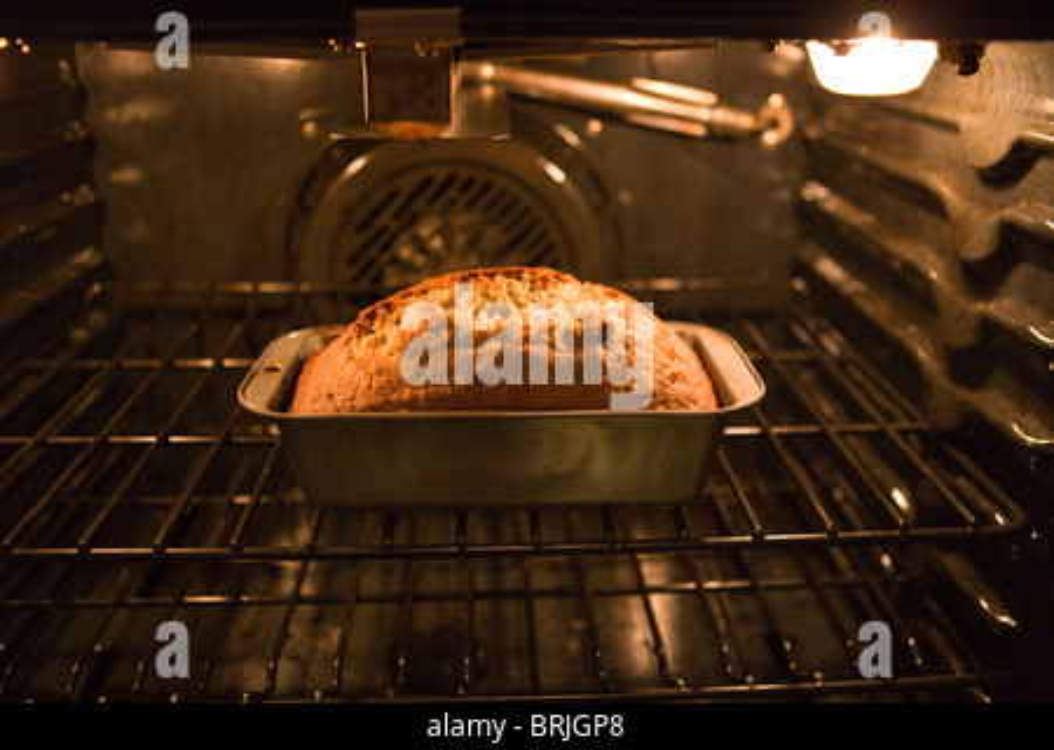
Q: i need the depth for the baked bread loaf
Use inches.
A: ~25.5 inches
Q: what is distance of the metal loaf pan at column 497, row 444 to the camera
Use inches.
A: ~24.7 inches
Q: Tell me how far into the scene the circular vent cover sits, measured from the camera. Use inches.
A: ~35.4 inches
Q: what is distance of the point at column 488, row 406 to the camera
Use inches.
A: ~25.1 inches
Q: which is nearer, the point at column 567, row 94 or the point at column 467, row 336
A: the point at column 467, row 336
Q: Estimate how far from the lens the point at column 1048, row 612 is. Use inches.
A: ~25.5 inches
